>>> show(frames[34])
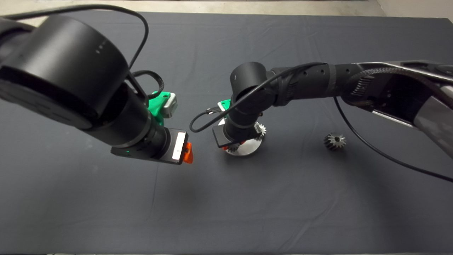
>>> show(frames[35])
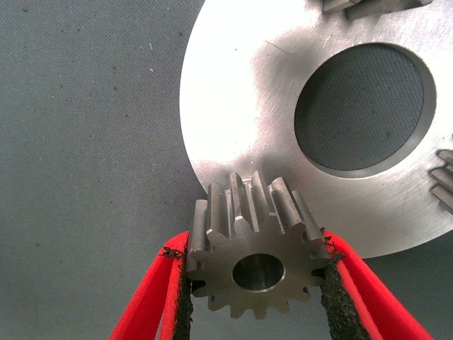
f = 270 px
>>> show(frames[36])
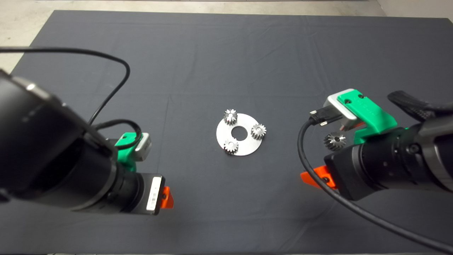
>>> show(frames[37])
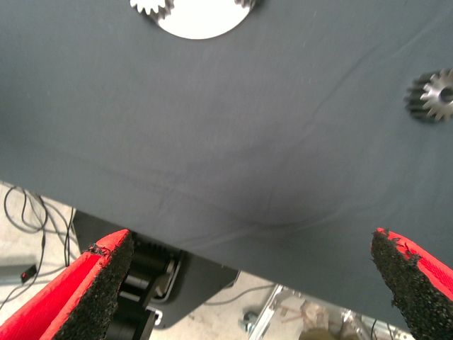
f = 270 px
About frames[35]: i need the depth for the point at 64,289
About 15.7 centimeters.
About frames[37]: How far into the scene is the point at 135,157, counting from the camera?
About 31.3 centimeters.
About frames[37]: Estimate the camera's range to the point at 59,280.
About 6.9 centimeters.
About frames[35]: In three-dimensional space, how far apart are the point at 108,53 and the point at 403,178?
About 12.6 centimeters.
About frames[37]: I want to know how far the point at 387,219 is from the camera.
About 33.1 centimeters.
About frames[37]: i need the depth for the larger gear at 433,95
About 27.6 centimeters.
